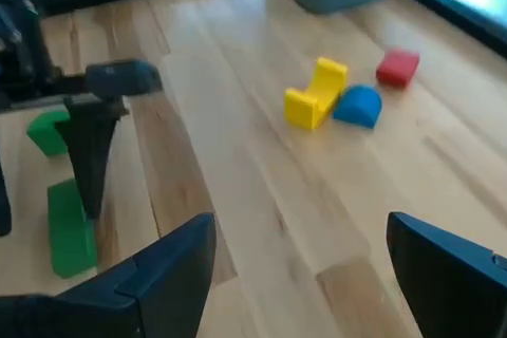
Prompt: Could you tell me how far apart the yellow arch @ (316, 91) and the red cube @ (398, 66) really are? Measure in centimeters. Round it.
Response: Straight line: 8 centimeters.

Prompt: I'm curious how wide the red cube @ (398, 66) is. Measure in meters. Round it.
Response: Approximately 0.03 meters.

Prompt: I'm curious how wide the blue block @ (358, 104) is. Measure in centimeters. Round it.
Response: Looks like 4 centimeters.

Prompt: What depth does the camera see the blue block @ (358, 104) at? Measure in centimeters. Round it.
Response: Depth: 29 centimeters.

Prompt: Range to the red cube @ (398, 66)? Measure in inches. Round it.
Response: 12 inches or so.

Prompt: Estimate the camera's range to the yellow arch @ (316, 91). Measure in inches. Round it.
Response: It's roughly 12 inches from the lens.

